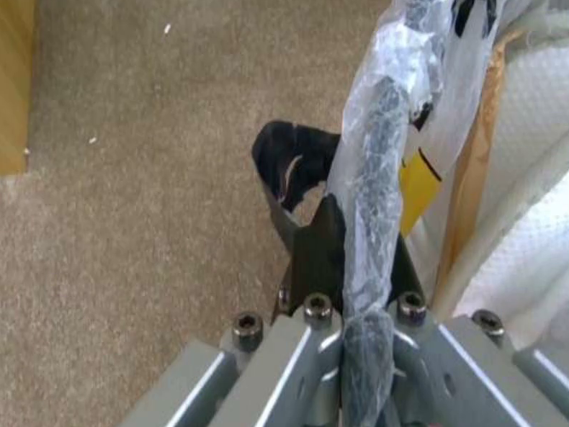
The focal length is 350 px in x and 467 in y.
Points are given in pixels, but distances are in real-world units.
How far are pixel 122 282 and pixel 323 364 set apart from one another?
1.181 feet

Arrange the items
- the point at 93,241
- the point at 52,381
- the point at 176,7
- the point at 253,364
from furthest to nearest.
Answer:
the point at 176,7, the point at 93,241, the point at 52,381, the point at 253,364

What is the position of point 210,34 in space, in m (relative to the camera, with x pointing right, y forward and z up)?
(-0.103, 0.506, 0.189)

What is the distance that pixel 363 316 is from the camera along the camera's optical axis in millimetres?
93

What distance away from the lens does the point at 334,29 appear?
0.527 m

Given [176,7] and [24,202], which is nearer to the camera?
[24,202]

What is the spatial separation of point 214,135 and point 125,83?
0.129 m

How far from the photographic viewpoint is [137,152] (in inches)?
17.49

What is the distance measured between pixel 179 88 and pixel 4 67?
0.618ft

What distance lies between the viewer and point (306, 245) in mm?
118

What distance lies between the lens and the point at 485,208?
14.8cm

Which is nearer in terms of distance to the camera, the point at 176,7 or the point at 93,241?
the point at 93,241

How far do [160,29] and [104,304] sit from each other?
11.40 inches

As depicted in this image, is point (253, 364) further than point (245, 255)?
No

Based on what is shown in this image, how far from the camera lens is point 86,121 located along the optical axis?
452mm

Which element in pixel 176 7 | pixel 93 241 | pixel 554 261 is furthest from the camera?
pixel 176 7

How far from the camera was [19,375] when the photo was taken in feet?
1.192

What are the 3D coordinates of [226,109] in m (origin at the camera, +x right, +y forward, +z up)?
(-0.076, 0.471, 0.102)

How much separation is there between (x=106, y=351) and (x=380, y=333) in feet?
1.194

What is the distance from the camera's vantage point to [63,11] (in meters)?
0.503

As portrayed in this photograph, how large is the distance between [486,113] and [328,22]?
42.8cm

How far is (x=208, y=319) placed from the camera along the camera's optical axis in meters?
0.392

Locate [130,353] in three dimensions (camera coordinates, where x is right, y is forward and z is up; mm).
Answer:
(-161, 377, -110)
